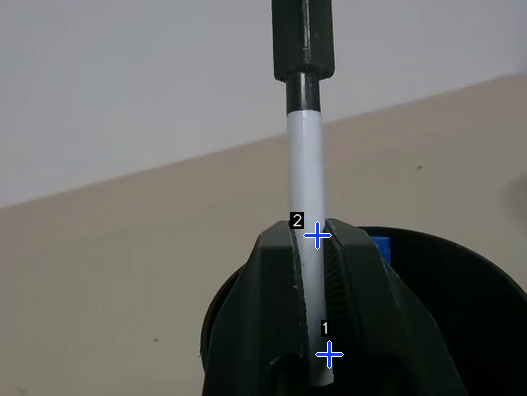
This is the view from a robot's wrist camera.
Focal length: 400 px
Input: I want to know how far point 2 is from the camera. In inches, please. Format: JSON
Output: {"answer_in": 3.5}
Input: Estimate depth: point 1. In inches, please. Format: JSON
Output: {"answer_in": 3.2}
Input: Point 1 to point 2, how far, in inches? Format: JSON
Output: {"answer_in": 1.0}
